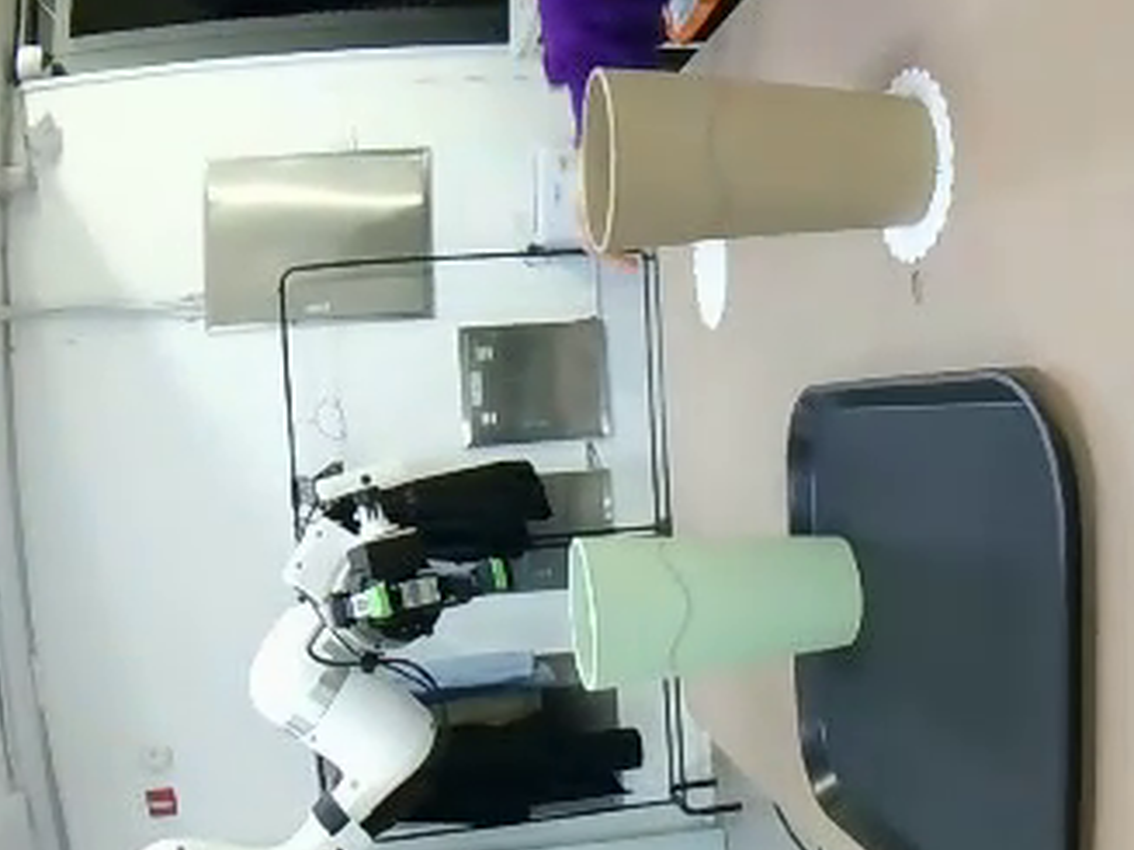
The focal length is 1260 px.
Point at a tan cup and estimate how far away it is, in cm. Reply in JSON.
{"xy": [695, 161], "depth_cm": 53.3}
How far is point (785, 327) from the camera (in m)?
0.810
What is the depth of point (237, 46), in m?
3.918
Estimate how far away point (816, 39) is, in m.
0.694
